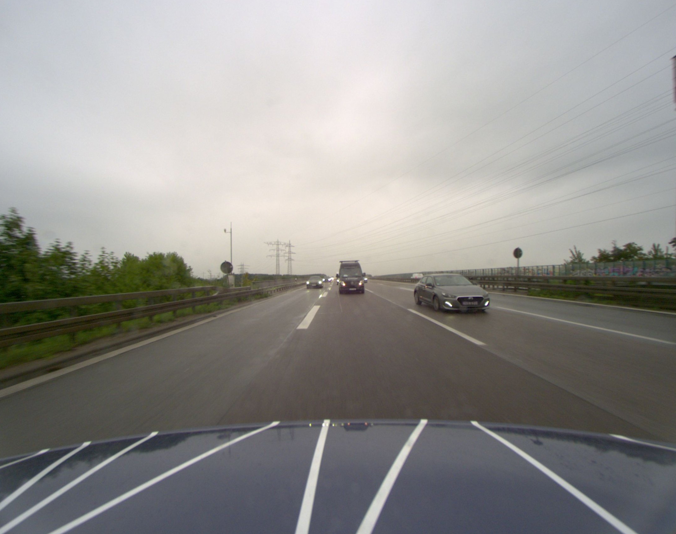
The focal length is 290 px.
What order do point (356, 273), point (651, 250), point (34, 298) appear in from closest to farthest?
point (34, 298) → point (356, 273) → point (651, 250)

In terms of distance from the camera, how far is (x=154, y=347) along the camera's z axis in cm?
678

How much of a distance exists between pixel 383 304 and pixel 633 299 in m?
9.46

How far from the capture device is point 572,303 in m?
13.2

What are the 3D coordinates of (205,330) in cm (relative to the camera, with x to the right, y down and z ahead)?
(-415, 199, 876)

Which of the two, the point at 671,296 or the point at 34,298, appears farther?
the point at 671,296

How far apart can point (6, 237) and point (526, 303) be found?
2053cm

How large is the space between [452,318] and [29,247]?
15136 millimetres

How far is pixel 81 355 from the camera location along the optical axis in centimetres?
590

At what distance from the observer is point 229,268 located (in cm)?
1692

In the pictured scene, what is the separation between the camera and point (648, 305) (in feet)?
34.8

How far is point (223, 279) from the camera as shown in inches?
875

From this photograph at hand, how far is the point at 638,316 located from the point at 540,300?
202 inches

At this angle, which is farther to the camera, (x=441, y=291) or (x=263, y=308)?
(x=263, y=308)

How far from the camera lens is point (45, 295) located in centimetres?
898

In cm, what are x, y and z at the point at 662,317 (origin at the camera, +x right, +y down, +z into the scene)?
(1026, 160, 943)

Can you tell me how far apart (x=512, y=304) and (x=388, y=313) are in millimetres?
6516

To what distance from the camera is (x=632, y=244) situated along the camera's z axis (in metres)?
40.6

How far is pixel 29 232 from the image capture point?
10.1 m

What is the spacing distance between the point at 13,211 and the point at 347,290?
19.2 metres

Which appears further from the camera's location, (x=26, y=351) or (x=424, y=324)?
(x=424, y=324)

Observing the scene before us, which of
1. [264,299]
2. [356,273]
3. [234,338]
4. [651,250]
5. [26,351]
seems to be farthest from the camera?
[651,250]

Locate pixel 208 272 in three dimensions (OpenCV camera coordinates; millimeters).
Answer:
(-9925, 480, 21674)
